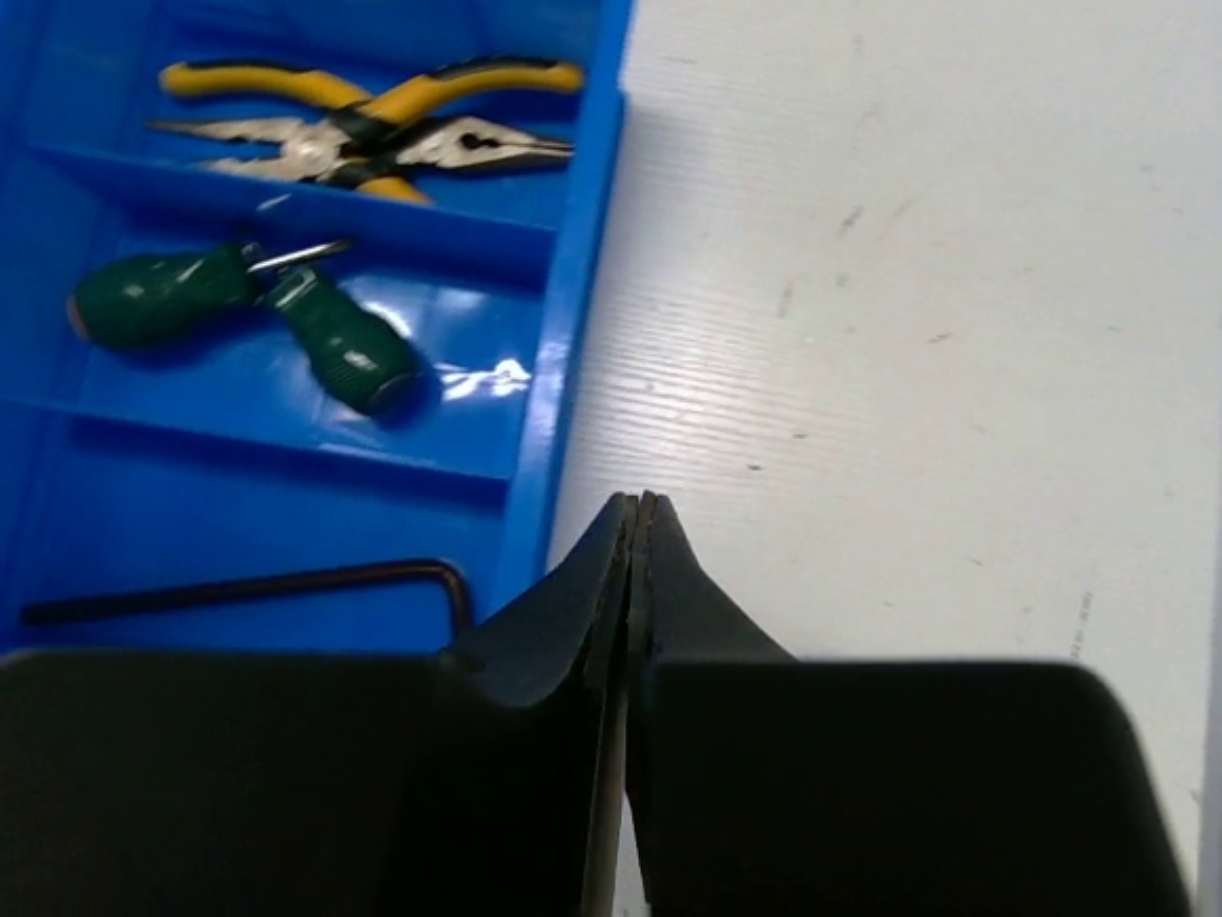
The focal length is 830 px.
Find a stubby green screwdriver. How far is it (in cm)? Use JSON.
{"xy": [142, 300], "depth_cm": 28.4}
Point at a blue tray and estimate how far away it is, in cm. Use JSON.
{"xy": [199, 462], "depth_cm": 30.6}
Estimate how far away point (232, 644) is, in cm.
29.9
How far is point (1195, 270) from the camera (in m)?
0.339
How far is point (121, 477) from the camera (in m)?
0.303
